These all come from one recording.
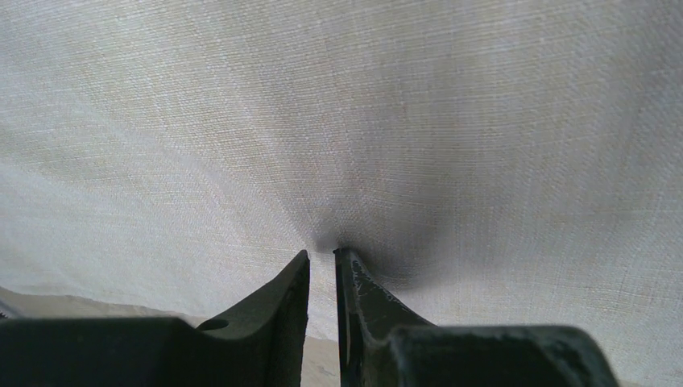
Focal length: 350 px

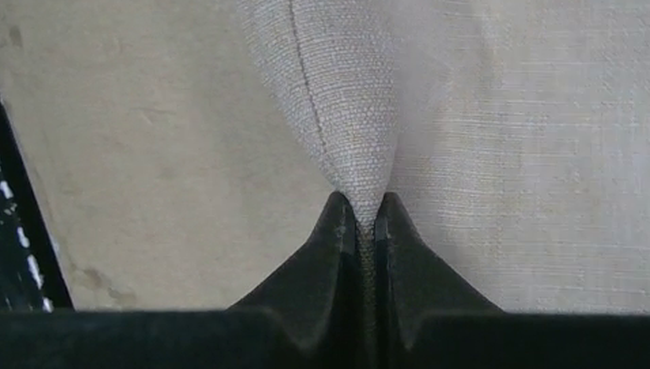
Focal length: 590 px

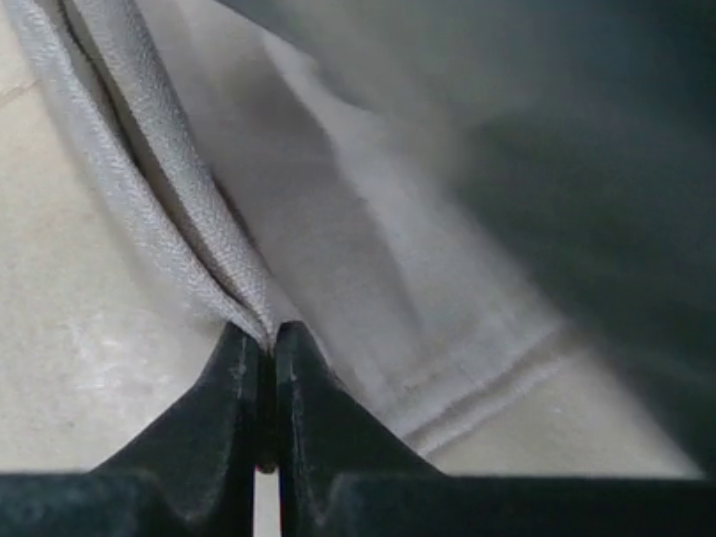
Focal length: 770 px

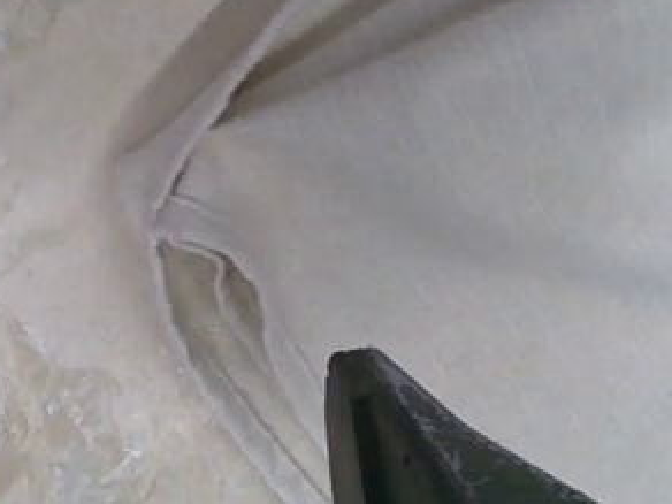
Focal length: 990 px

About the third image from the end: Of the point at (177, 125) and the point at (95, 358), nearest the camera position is the point at (95, 358).
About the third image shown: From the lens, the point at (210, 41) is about 20.5 centimetres away.
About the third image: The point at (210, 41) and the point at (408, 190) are 7.0 centimetres apart.
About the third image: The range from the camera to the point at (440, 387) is 17.7 centimetres.
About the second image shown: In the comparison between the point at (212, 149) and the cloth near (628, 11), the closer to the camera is the cloth near (628, 11).
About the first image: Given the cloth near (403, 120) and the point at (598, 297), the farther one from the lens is the point at (598, 297).
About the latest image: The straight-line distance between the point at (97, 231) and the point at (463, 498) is 16.6 centimetres.
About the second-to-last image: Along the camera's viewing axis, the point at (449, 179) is 18.2 centimetres out.
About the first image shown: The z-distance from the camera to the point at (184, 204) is 16.2 centimetres.
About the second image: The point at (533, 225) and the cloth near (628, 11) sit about 6.8 centimetres from each other.
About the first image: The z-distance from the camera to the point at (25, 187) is 19.3 centimetres.
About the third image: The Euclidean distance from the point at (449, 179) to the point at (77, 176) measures 10.2 centimetres.
